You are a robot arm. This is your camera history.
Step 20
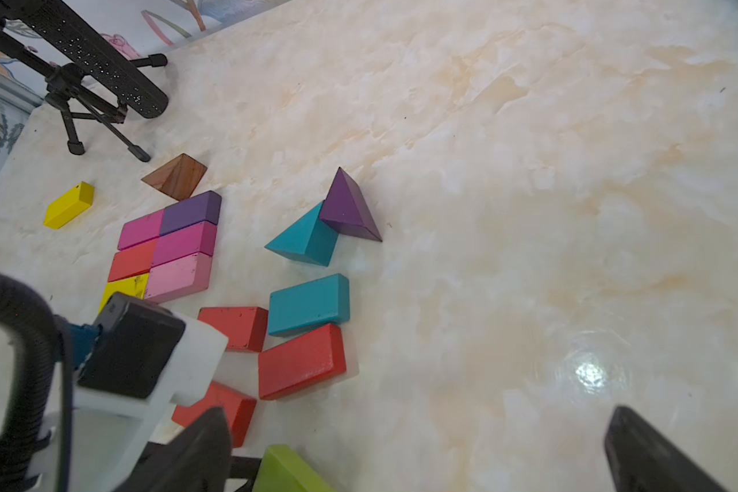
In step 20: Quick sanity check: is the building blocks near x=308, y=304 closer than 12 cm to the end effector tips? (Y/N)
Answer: N
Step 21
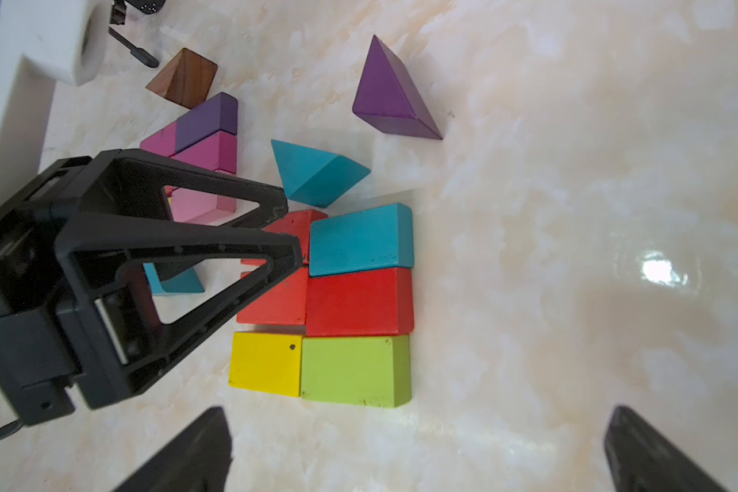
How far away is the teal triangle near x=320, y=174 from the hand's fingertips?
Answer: Around 14.4 cm
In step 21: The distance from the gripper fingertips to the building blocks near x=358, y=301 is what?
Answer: Around 10.7 cm
